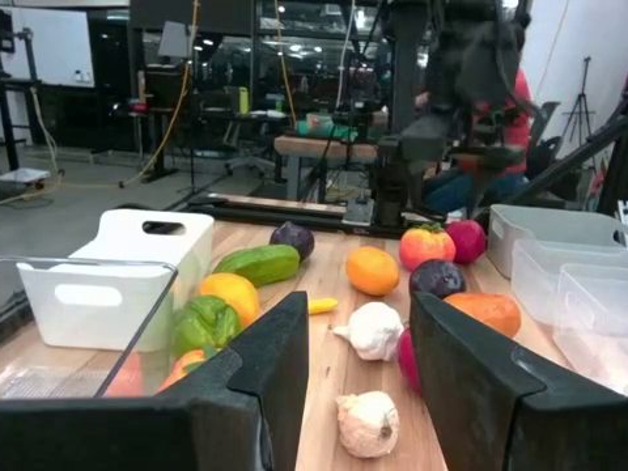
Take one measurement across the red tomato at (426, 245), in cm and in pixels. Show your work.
True size ~ 7.4 cm
Edge pixels: (399, 252), (452, 240)
Apparent size = sqrt((452 - 399)**2 + (252 - 240)**2) = 54 px
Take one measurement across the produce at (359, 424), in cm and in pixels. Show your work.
True size ~ 4.2 cm
Edge pixels: (339, 426), (398, 423)
Apparent size = sqrt((398 - 339)**2 + (426 - 423)**2) = 59 px
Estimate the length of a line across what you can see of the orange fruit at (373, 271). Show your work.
True size ~ 6.5 cm
Edge pixels: (347, 271), (399, 271)
Apparent size = 399 - 347 = 52 px
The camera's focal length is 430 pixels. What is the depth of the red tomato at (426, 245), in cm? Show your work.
Distance = focal length * true size / apparent size = 430 * 7.4 / 54 = 58.9 cm
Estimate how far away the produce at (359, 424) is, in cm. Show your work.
Distance = focal length * true size / apparent size = 430 * 4.2 / 59 = 30.6 cm
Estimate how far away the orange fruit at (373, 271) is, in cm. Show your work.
Distance = focal length * true size / apparent size = 430 * 6.5 / 52 = 53.8 cm
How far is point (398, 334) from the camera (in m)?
0.413
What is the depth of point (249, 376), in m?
0.065
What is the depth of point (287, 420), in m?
0.078
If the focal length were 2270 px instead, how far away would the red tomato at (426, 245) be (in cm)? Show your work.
Distance = focal length * true size / apparent size = 2270 * 7.4 / 54 = 311.1 cm
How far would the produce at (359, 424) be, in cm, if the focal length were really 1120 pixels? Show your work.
Distance = focal length * true size / apparent size = 1120 * 4.2 / 59 = 79.7 cm
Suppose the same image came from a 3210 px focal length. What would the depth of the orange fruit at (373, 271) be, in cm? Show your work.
Distance = focal length * true size / apparent size = 3210 * 6.5 / 52 = 401.2 cm
